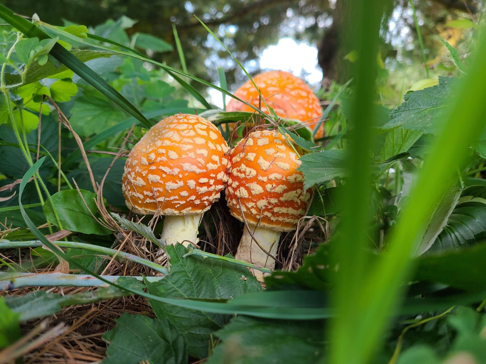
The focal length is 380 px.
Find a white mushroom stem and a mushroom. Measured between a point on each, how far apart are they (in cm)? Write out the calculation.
White mushroom stem: pixel (255, 251), depth ≈ 33.8 cm
Mushroom: pixel (265, 194), depth ≈ 30.7 cm
Offset across the image ≈ 5.2 cm
Depth offset = 33.8 - 30.7 = 3.1 cm
Straight-line distance = √(offset across the image² + depth offset²) = √(5.2² + 3.1²) = 6.1 cm
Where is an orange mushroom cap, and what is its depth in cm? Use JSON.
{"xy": [176, 168], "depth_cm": 30.1}
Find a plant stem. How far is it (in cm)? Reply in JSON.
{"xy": [225, 259], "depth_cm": 26.0}
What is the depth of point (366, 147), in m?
0.119
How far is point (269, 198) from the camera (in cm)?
30.7
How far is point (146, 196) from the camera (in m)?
0.309
